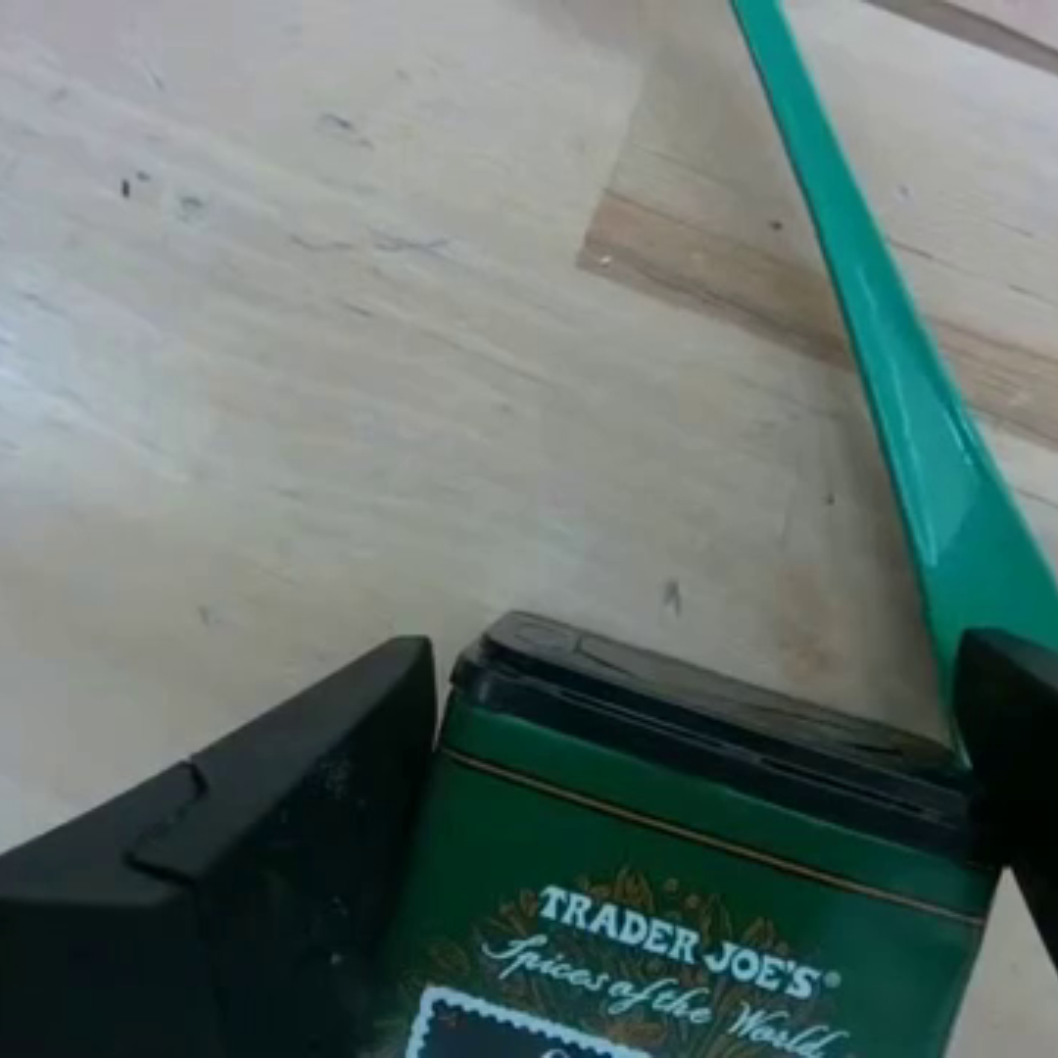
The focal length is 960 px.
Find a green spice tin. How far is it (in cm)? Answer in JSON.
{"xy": [700, 886], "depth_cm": 8.9}
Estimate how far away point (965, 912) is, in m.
0.091
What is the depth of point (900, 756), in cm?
10.3
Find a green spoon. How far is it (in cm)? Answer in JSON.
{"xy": [988, 583], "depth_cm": 11.4}
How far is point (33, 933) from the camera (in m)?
0.045
